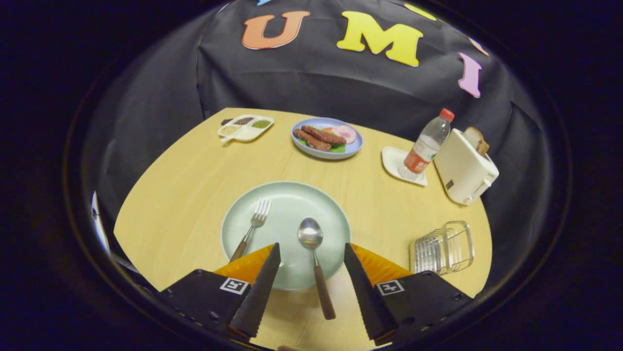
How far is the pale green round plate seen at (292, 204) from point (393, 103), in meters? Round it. roughly 0.59 m
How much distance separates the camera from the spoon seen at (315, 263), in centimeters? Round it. Its depth is about 20 cm.
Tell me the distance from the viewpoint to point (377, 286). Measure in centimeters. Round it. 6 cm from the camera.
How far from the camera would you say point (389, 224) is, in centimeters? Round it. Maybe 27 cm.
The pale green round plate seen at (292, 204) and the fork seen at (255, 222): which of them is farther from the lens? The pale green round plate is more distant.
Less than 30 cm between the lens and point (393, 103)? no
